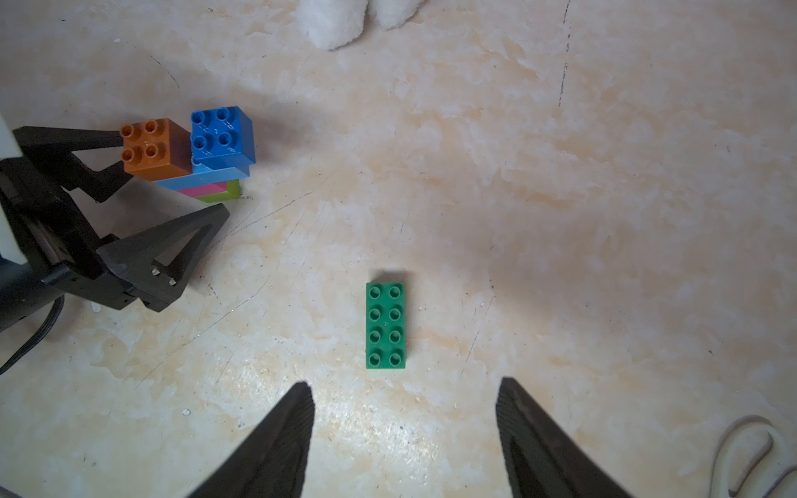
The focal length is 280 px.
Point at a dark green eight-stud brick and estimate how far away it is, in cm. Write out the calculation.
Pixel: (385, 326)
Edges: (366, 325), (405, 325)
Size in the image = 405 - 366 = 39 px
Actual size ≈ 3.2 cm
Depth = focal length · actual size / size in the image = 280 · 3.2 / 39 = 23.0 cm
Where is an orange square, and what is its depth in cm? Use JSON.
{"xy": [149, 149], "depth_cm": 18.7}
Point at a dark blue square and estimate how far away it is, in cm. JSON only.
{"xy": [222, 136], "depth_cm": 18.7}
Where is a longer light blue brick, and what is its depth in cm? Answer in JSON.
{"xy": [202, 176], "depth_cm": 20.6}
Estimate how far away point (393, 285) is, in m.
0.23
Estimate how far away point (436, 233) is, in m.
0.26
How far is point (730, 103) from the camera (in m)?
0.27
